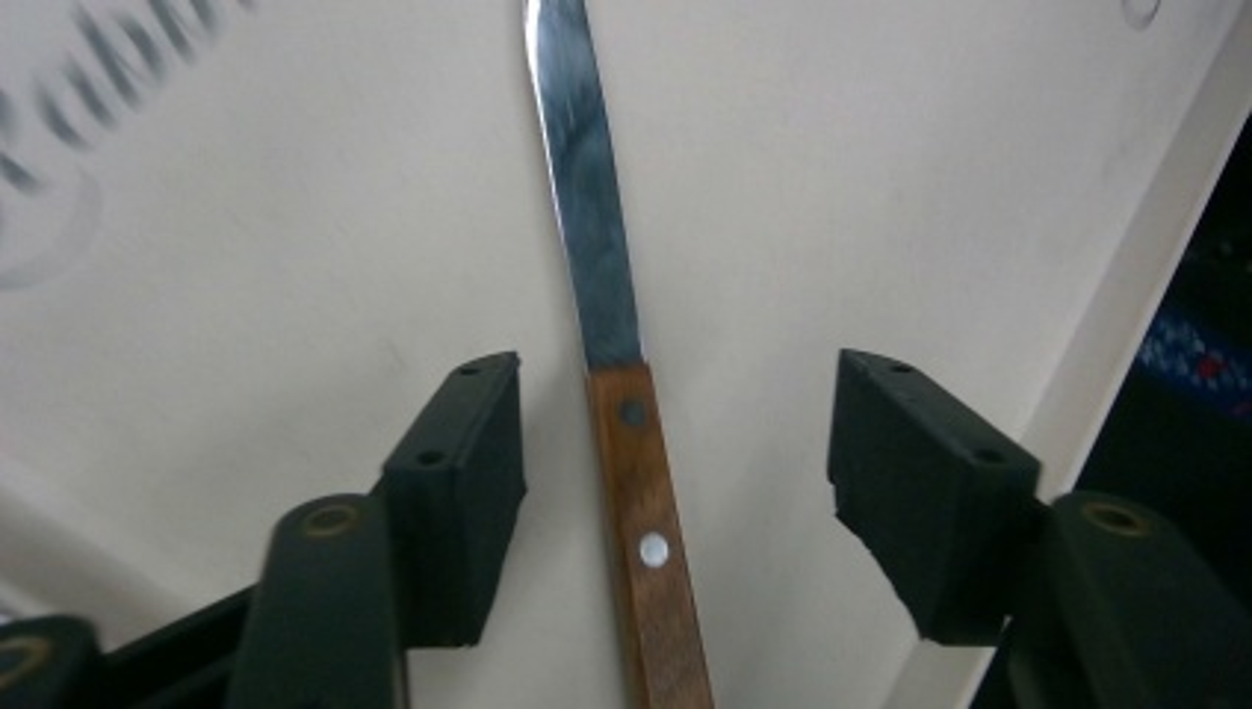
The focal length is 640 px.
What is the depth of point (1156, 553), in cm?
6.0
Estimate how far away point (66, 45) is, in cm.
12.1
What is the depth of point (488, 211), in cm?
13.9
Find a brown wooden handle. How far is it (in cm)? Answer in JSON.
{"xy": [659, 621], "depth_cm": 13.0}
